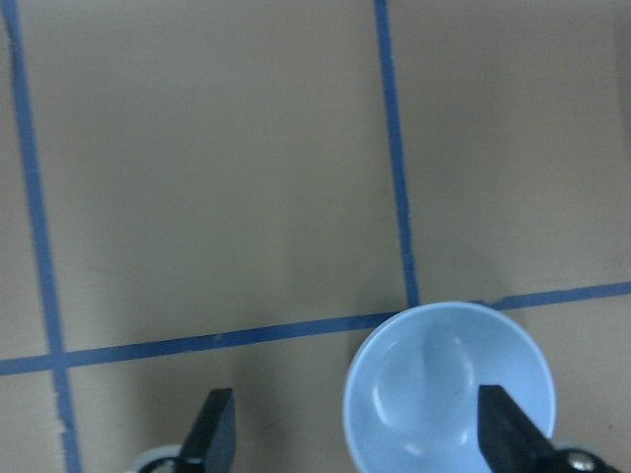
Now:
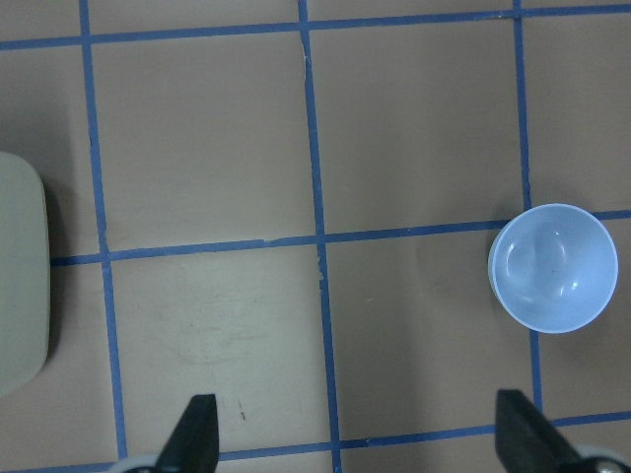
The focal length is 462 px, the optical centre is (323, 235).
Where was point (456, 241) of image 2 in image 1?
[299, 353]
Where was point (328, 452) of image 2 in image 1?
out of view
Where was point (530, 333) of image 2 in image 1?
out of view
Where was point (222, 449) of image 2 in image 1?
out of view
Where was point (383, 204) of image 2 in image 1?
[168, 298]
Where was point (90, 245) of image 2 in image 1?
out of view
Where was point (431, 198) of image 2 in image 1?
[252, 285]
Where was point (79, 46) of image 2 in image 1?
out of view
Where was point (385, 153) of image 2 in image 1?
[169, 211]
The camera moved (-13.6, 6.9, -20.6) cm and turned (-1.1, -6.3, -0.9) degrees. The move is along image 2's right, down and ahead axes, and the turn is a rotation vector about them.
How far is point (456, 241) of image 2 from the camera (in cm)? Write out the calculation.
In image 1: (299, 353)
Lens distortion: small
Corrected for the turn = (299, 353) rotated by (1.1, 6.3, 0.9) degrees = (348, 344)
Disparity in x = 348 - 456 = -108 px
Pixels from centre = 348 - 323 = 25 px
Depth = (focal length · move right - pixels from centre · move ahead) / disparity = (462 · (-13.6) - 25 · (-20.6)) / (-108) = (-6283.2 - (-515)) / (-108) = -5768.2 / (-108) = 53.4 cm
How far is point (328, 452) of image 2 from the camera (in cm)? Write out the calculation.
In image 1: out of view, so can't triangulate
Depth ≈ 54.5 cm
